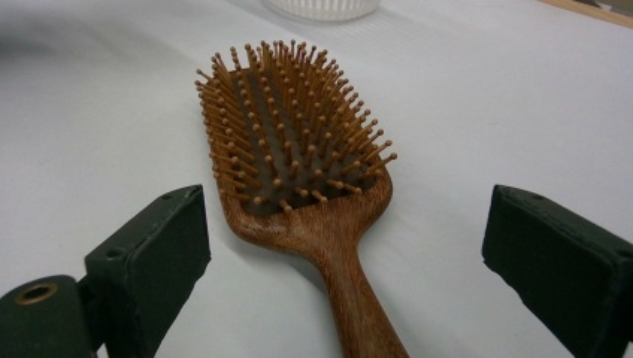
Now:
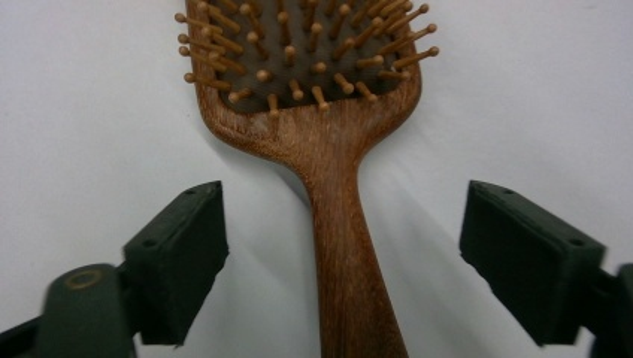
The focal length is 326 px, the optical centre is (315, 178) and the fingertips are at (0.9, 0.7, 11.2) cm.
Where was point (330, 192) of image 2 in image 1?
[338, 267]
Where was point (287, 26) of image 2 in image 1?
[290, 150]
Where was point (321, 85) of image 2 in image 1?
[318, 189]
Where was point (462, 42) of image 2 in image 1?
[413, 153]
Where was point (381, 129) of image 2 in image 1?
[369, 215]
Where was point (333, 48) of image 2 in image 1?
[323, 162]
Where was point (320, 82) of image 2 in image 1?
[317, 186]
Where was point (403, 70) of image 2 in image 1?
[376, 170]
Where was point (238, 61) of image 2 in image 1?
[255, 178]
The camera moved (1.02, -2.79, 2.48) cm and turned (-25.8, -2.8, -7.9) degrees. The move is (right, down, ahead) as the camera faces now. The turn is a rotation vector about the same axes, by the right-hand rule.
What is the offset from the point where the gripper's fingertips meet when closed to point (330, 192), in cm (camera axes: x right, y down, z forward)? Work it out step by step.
In image 1: (338, 267)
Lens distortion: small
With the camera's turn undone = (338, 267) rotated by (25.8, 2.8, 7.9) degrees = (352, 121)
Shift in y = 121 - 192 = -71 px
Pixels from centre = 121 - 178 = -57 px
Depth = (focal length * move down - pixels from centre * move ahead) / shift = (326 * (-2.79) - (-57) * 2.48) / (-71) = (-909.54 - (-141.36)) / (-71) = -768.18 / (-71) = 10.8 cm
Right of the camera = (x - centre x) * depth / focal length = (330 - 315) * 10.8 / 326 = 0.5 cm
Down from the camera = (y - centre y) * depth / focal length = (192 - 178) * 10.8 / 326 = 0.5 cm
Offset = (right, down, depth) - fingertips = (0.5, 0.5, 10.8) - (0.9, 0.7, 11.2) = (-0.4, -0.2, -0.4) cm
Between the fingers? yes
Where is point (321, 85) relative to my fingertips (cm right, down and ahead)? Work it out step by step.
In image 1: (318, 189)
Lens distortion: small
With the camera's turn undone = (318, 189) rotated by (25.8, 2.8, 7.9) degrees = (344, 36)
Shift in y = 36 - 85 = -49 px
Pixels from centre = 36 - 178 = -142 px
Depth = (focal length * move down - pixels from centre * move ahead) / shift = (326 * (-2.79) - (-142) * 2.48) / (-49) = (-909.54 - (-352.16)) / (-49) = -557.38 / (-49) = 11.4 cm
Right of the camera = (x - centre x) * depth / focal length = (321 - 315) * 11.4 / 326 = 0.2 cm
Down from the camera = (y - centre y) * depth / focal length = (85 - 178) * 11.4 / 326 = -3.3 cm
Offset = (right, down, depth) - fingertips = (0.2, -3.3, 11.4) - (0.9, 0.7, 11.2) = (-0.7, -4.0, 0.2) cm
Between the fingers? no
